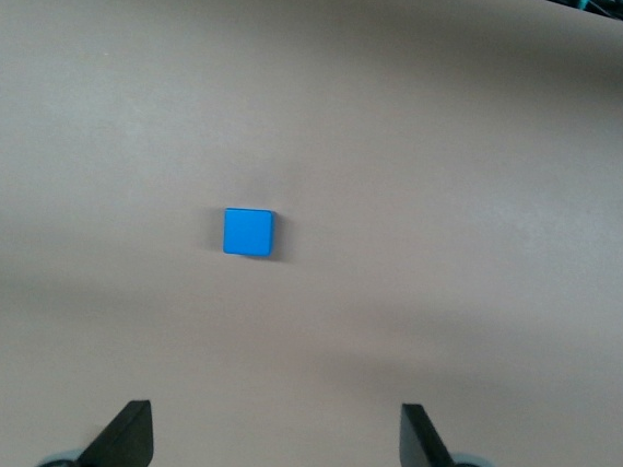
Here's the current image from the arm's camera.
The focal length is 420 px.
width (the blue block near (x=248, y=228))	5.1 centimetres
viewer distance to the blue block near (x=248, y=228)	45.4 centimetres
